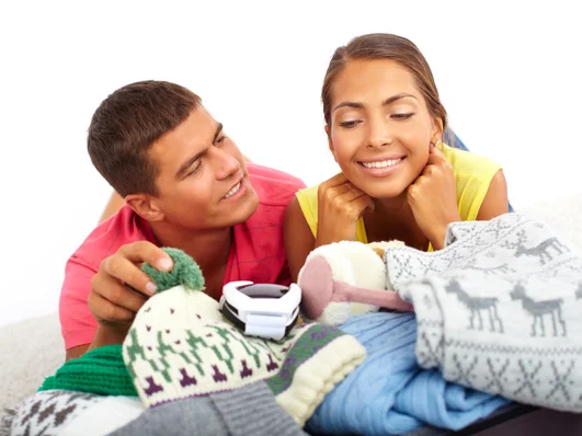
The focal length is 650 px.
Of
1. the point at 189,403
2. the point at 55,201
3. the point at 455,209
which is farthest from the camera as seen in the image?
the point at 55,201

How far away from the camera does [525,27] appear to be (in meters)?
2.28

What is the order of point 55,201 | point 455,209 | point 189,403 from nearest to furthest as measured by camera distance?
point 189,403 → point 455,209 → point 55,201

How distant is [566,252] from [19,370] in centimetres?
123

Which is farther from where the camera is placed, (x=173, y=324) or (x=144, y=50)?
(x=144, y=50)

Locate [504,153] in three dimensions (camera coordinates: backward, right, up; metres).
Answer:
(-2.31, 0.76, 0.23)

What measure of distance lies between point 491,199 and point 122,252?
0.66 m

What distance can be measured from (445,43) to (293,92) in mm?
559

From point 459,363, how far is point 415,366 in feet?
0.18

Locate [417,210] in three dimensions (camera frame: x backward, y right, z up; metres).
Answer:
(-0.98, 0.19, 0.01)

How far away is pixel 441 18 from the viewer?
2282 mm

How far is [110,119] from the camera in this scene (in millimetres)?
1057

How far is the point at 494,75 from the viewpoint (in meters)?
2.30

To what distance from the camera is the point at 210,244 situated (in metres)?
1.16

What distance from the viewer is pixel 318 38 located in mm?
2278

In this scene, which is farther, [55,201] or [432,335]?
[55,201]

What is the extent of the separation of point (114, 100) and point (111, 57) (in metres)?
1.18

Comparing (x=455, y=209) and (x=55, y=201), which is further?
(x=55, y=201)

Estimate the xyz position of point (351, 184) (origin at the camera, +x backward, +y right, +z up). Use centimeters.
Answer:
(-110, 10, 6)

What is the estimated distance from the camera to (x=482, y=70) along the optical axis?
7.55ft

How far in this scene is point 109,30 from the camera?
2.14m

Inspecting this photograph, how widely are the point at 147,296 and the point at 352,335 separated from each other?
24 centimetres

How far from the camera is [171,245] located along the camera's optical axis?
118cm
